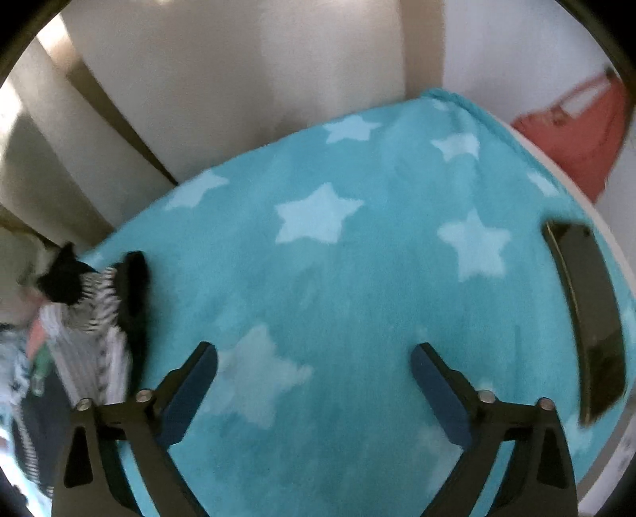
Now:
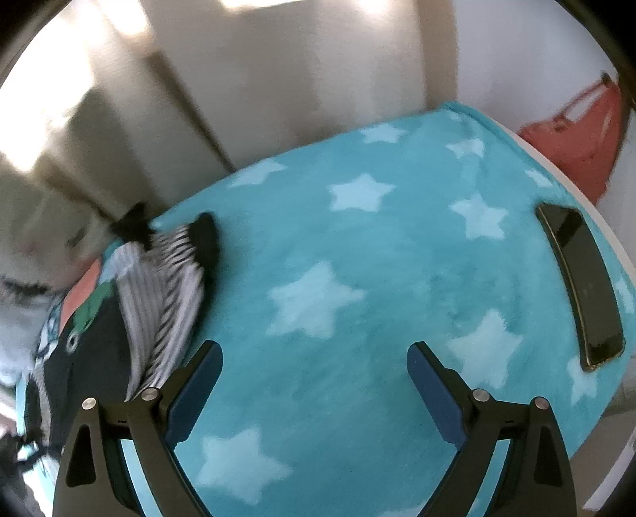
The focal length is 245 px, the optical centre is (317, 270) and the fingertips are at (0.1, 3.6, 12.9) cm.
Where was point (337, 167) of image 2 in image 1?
[291, 178]
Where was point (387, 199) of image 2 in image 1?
[353, 222]
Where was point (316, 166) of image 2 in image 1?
[265, 177]
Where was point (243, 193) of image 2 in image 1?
[175, 221]
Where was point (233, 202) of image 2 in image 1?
[162, 236]
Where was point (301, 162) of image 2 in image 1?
[247, 172]
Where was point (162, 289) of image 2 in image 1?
[93, 349]
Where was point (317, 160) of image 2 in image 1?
[267, 169]
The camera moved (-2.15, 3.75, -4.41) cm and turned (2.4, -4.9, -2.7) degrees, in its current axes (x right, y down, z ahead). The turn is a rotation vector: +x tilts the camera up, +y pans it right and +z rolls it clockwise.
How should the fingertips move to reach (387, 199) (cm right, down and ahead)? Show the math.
Same point in image 1: (353, 222)
Lens distortion: too large to triangulate
Depth by eye ≈ 18.4 cm
Right of the camera ≈ 5.6 cm
Down from the camera ≈ -5.7 cm
Offset = (right, down, depth) - fingertips = (5.6, -5.7, 18.4) - (0.1, 3.6, 12.9) = (5.5, -9.3, 5.5) cm
Between the fingers? no
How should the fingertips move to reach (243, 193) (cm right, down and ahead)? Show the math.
Same point in image 1: (175, 221)
Lens distortion: too large to triangulate
Depth by eye ≈ 21.9 cm
Right of the camera ≈ -7.1 cm
Down from the camera ≈ -7.4 cm
Offset = (right, down, depth) - fingertips = (-7.1, -7.4, 21.9) - (0.1, 3.6, 12.9) = (-7.2, -11.0, 9.0) cm
Between the fingers? no
